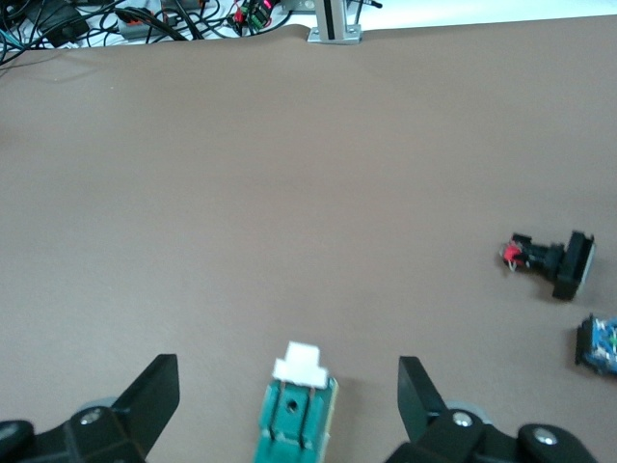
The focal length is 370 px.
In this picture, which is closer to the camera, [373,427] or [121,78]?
[373,427]

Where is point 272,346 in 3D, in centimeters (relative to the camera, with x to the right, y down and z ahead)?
(-3.5, 9.9, 33.4)

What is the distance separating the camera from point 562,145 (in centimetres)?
40.0

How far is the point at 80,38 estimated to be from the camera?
73.1 centimetres

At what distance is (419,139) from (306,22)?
0.323 m

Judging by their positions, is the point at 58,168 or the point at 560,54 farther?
the point at 58,168

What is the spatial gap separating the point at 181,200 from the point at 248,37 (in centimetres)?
34.1

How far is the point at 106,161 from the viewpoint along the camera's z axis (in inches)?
20.07

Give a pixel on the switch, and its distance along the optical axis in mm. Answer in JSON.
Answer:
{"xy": [294, 423], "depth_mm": 250}

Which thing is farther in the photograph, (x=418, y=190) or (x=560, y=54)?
(x=560, y=54)

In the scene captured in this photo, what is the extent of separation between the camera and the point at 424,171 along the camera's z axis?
1.349ft

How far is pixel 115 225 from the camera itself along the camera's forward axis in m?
0.444

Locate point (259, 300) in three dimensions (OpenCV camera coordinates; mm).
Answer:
(-50, 62, 361)

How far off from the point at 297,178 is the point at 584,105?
13.40 inches

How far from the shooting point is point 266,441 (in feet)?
0.853

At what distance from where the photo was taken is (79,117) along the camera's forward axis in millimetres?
578

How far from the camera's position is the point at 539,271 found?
1.076 ft

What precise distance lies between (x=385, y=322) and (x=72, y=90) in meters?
0.643
